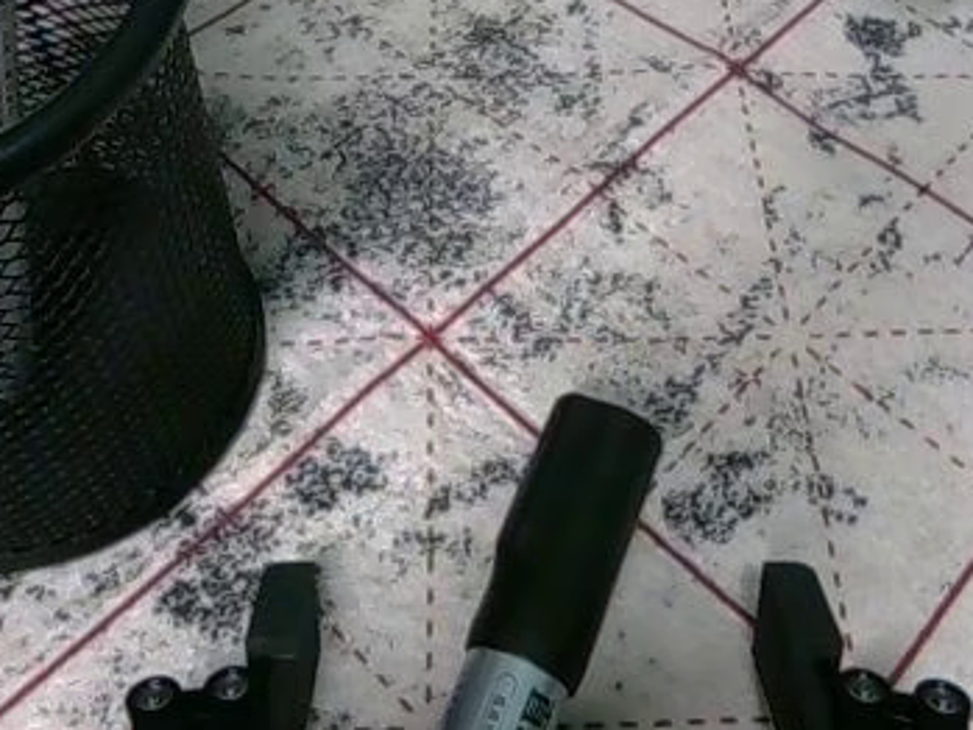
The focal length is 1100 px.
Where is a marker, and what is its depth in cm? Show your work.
Pixel: (570, 522)
Endpoints: (480, 608), (591, 646)
Size in pixels = √((591 − 480)² + (646 − 608)²) = 117 px
Real size ≈ 1.8 cm
Distance = focal length × real size / size in pixels = 1100 × 1.8 / 117 = 16.9 cm
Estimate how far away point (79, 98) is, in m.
0.116
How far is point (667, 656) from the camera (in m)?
0.178
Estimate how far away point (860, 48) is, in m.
0.259
